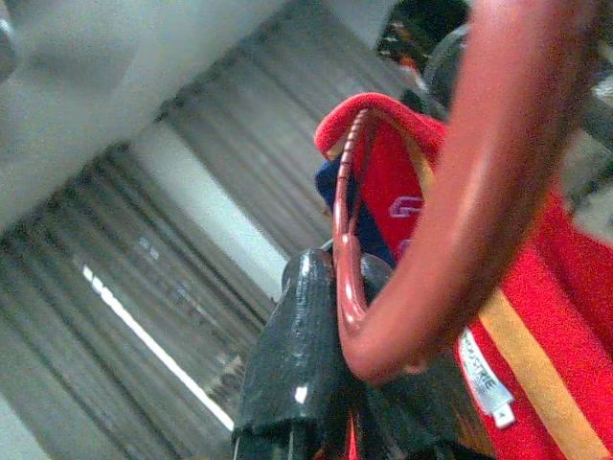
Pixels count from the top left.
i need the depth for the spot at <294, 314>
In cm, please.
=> 6.6
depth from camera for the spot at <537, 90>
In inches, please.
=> 1.8
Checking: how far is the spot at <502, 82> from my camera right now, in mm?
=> 47
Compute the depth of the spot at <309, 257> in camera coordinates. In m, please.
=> 0.083
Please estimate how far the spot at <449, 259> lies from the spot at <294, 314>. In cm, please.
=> 2.8
